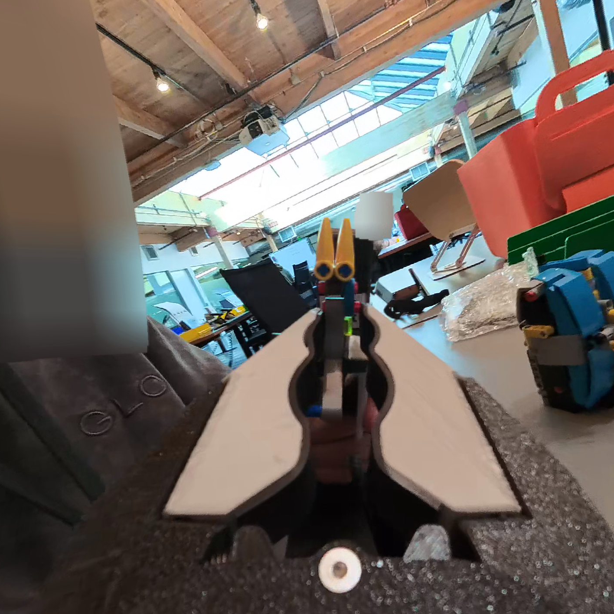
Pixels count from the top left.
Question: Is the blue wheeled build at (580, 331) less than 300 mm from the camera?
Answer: Yes

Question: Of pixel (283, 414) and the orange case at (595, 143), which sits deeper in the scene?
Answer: The orange case at (595, 143), by depth.

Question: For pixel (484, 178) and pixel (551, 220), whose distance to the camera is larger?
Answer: Pixel (484, 178) is the more distant one.

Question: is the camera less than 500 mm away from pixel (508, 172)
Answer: No

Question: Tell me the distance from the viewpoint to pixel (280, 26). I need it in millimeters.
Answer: I'd estimate 4378 mm.

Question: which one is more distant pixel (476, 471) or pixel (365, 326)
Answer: I'd go with pixel (365, 326).

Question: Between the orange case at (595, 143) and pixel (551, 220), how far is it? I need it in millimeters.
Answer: Around 128 mm.

